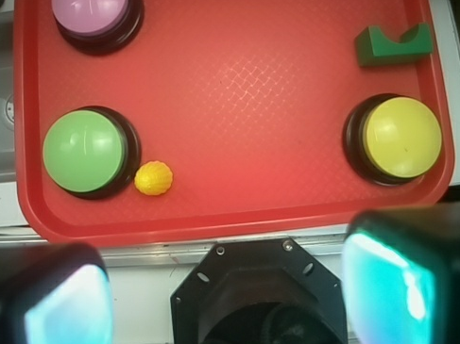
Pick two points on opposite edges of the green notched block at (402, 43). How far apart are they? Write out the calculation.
Real span ≈ 7.1 cm
Edge pixels: (355, 47), (432, 42)
Span in pixels = √((432 - 355)² + (47 - 42)²) = 77 px
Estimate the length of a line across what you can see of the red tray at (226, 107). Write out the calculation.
Real span ≈ 42.2 cm
Edge pixels: (14, 100), (439, 60)
Span in pixels = √((439 - 14)² + (100 - 60)²) = 427 px
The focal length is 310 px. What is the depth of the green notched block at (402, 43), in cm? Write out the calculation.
Distance = focal length · real span / span in pixels = 310 · 7.1 / 77 = 28.6 cm
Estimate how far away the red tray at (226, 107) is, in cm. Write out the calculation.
Distance = focal length · real span / span in pixels = 310 · 42.2 / 427 = 30.6 cm
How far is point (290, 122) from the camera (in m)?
0.31
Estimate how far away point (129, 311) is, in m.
0.29
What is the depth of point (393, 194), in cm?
30.6
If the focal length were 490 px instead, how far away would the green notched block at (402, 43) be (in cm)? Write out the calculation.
Distance = focal length · real span / span in pixels = 490 · 7.1 / 77 = 45.2 cm
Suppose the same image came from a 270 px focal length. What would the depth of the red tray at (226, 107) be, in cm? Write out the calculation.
Distance = focal length · real span / span in pixels = 270 · 42.2 / 427 = 26.7 cm
